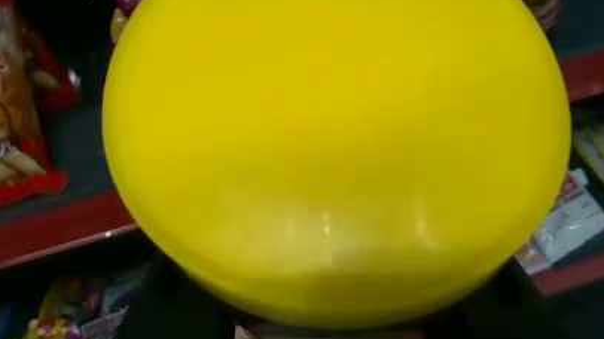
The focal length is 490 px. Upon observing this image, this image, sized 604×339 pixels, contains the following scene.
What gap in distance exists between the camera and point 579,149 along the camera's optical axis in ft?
3.052

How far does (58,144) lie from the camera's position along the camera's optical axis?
0.499 metres

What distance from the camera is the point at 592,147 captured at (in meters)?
0.926

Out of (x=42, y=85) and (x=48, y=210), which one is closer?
(x=48, y=210)

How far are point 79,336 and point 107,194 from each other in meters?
0.462

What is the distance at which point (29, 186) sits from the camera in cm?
44.1

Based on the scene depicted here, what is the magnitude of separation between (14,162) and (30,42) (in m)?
0.179

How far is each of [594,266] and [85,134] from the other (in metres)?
0.789

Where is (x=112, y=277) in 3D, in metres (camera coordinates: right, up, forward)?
(-0.341, -0.196, 0.867)

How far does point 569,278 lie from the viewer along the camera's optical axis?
31.56 inches

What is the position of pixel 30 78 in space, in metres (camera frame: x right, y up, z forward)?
(-0.305, 0.103, 0.539)

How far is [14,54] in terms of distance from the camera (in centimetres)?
49.1

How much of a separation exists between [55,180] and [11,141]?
0.178ft

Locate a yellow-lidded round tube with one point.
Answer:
(338,113)

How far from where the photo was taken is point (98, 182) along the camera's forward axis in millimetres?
448

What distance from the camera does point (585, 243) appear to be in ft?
2.660
